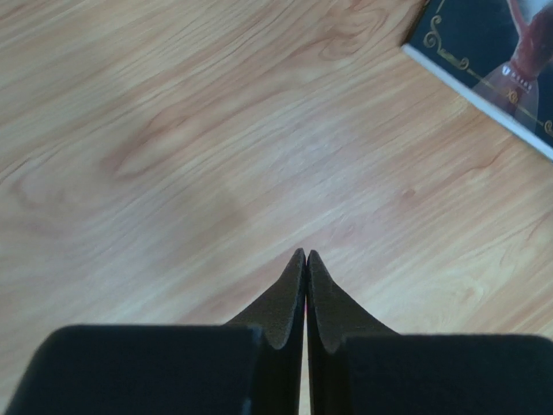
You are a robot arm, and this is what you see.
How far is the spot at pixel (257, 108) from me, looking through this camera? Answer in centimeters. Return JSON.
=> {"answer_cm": 20.3}
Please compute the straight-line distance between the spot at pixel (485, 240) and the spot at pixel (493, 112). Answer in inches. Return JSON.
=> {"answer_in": 3.4}
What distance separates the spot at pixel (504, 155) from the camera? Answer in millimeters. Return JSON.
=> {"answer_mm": 237}
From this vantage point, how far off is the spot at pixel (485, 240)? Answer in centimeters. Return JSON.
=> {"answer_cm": 24.7}
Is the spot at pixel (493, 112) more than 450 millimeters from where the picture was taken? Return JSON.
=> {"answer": false}
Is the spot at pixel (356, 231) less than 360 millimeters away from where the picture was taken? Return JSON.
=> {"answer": true}
